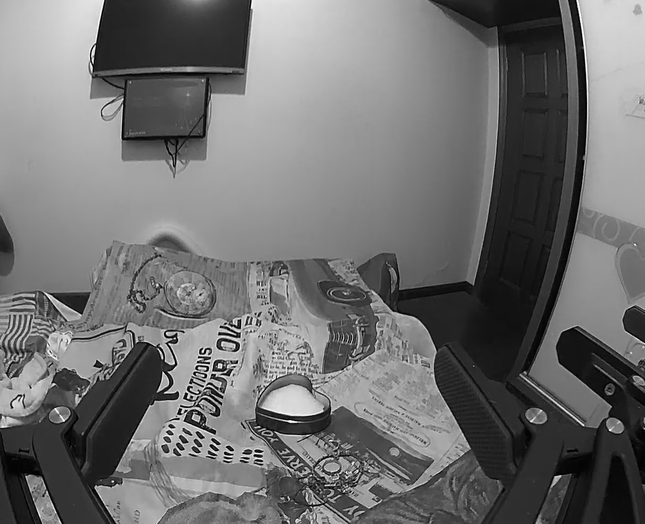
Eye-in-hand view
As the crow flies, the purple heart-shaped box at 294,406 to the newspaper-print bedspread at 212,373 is 0.5 feet.
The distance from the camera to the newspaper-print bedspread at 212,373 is 1.6 feet.
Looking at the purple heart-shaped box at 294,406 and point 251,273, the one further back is point 251,273.
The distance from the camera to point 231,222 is 5.2 feet.
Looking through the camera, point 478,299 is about 7.4 feet away.
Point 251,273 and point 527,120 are 6.4 feet apart.
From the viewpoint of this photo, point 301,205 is 5.5 feet away.
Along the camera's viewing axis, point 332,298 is 2.9 feet out.
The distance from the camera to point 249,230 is 5.3 feet.
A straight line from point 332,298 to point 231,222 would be 2.9 feet long.
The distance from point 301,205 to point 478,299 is 5.0 feet.
